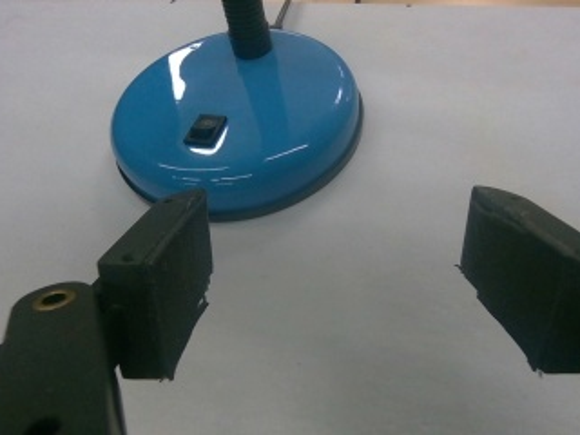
Operator: Say the depth of the black rocker switch at pixel column 205, row 129. No need to be exact. Tell me briefly.
Robot: Approximately 8 inches.
Operator: Say how far the surface at column 296, row 330 is from the black rocker switch at pixel column 205, row 129. No need to be exact. Tell me briefly.
Robot: roughly 4 inches
Operator: the surface at column 531, row 207 or the surface at column 64, row 245 nearer to camera
Answer in a sentence.
Robot: The closer one is the surface at column 531, row 207.
Operator: What is the depth value of the surface at column 374, row 339? No need to be exact. Tell me briefly.
Robot: Depth: 6 inches.
